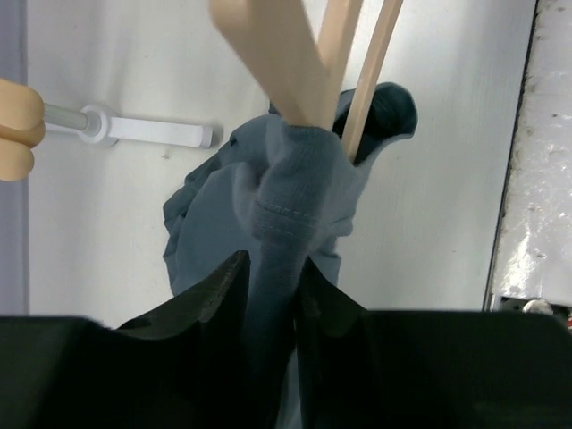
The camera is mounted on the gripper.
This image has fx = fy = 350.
<question>What is the direct line distance between the fabric located at (295, 197) and the spot at (151, 288) in millimeters?</question>
<answer>497</answer>
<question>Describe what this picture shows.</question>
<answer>A dark gripper holds a bunched grey-blue cloth next to some pale wooden pieces, with a light-coloured surface behind them.</answer>
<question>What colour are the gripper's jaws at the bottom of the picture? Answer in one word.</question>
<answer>Black</answer>
<question>If I'm looking through this camera, how far away is the spot at (286, 63) in millimeters?</question>
<answer>71</answer>
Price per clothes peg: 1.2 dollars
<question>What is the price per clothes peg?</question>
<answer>The price is 1.2 dollars per clothes peg.</answer>
<question>From the camera, how far is the spot at (79, 212) in millimeters?</question>
<answer>557</answer>
<question>Guess how far the fabric located at (295, 197) is from the lens. Measure in millimeters.</question>
<answer>99</answer>
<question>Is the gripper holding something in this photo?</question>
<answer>Yes, the gripper is holding a piece of cloth.</answer>
